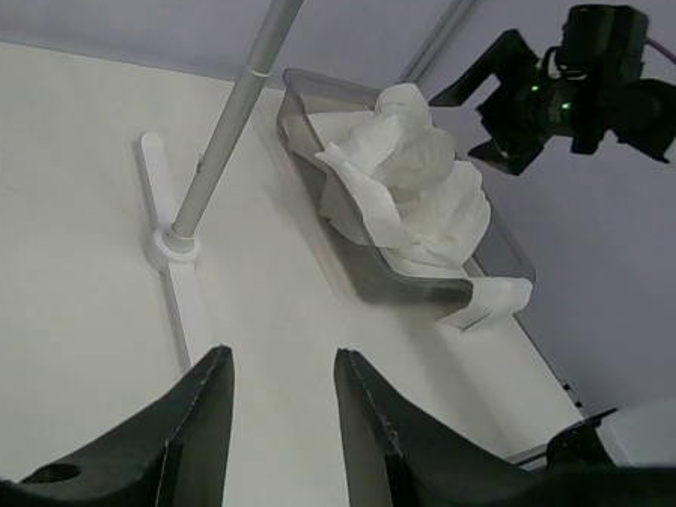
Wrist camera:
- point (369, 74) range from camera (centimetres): 115.7
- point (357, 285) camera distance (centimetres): 79.2
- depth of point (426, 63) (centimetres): 117.4
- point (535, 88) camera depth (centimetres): 63.1
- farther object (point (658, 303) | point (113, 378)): point (658, 303)
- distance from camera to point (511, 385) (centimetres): 82.4
